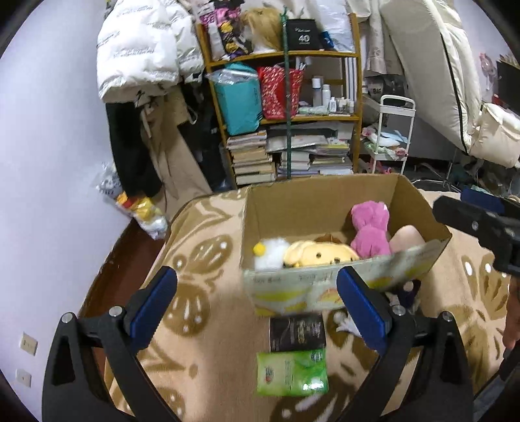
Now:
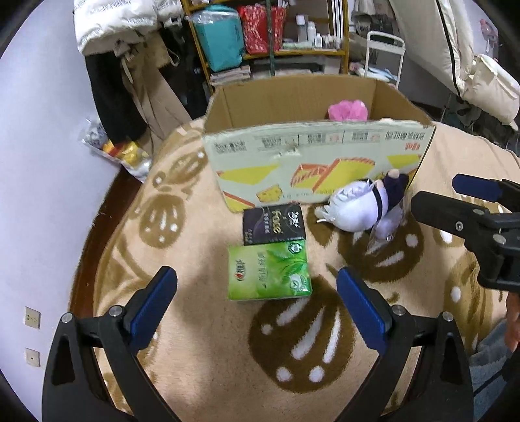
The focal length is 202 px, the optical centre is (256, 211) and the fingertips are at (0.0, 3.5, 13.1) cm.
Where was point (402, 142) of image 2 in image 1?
[419, 258]
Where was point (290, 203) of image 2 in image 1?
[312, 311]
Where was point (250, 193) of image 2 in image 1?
[278, 307]
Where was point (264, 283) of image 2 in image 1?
[290, 385]
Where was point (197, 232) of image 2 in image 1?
[222, 329]
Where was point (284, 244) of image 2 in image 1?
[307, 353]
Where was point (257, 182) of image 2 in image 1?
[287, 300]
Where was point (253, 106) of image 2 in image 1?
[279, 206]
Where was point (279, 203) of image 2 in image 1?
[303, 312]
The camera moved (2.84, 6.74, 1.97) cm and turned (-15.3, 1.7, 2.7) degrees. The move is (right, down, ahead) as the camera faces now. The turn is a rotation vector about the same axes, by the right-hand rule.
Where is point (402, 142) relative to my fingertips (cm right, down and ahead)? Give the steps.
Same point in image 1: (419, 258)
Lens distortion: too large to triangulate
Depth by eye ≈ 15.3 cm
Right of the camera ≈ 14.5 cm
Down from the camera ≈ -6.9 cm
From the fingertips = (right, down, depth) − fingertips = (14.5, -6.9, 15.3) − (0.0, 3.5, 13.1) = (14.5, -10.4, 2.2) cm
Between the fingers? no
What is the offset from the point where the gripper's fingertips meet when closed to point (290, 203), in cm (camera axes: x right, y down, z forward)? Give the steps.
Same point in image 1: (312, 311)
Lens distortion: too large to triangulate
Depth by eye ≈ 22.9 cm
Right of the camera = (x − centre x) × depth / focal length = (290 − 256) × 22.9 / 202 = 3.9 cm
Down from the camera = (y − centre y) × depth / focal length = (203 − 211) × 22.9 / 202 = -0.9 cm
From the fingertips = (right, down, depth) − fingertips = (3.9, -0.9, 22.9) − (0.0, 3.5, 13.1) = (3.9, -4.4, 9.8) cm
Between the fingers? no
